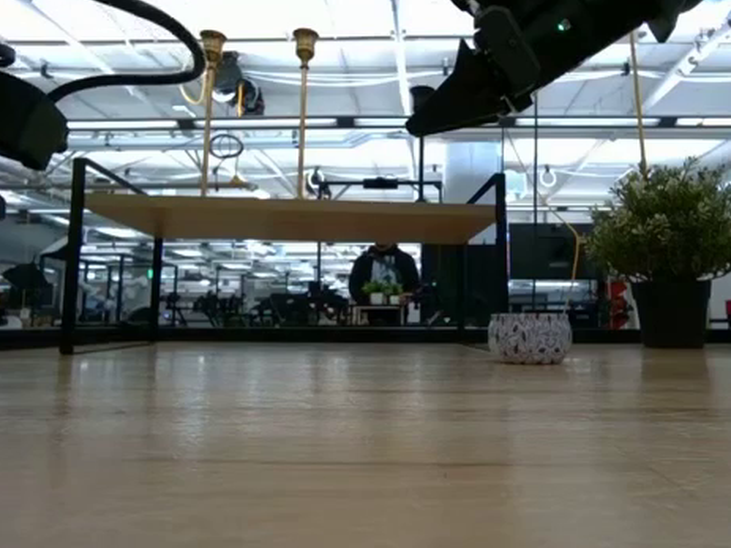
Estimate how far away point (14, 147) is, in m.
0.249
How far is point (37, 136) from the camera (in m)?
0.263
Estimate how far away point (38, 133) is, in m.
0.263
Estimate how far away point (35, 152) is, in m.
0.266
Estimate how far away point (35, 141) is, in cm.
26.3
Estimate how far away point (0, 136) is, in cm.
24.1
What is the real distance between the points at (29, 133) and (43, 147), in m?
0.017
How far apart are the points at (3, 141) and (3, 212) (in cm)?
10.9
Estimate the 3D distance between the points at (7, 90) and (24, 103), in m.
0.008
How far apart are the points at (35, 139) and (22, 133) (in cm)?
1.2
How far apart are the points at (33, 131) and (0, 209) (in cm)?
9.7
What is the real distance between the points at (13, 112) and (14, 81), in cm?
1.5
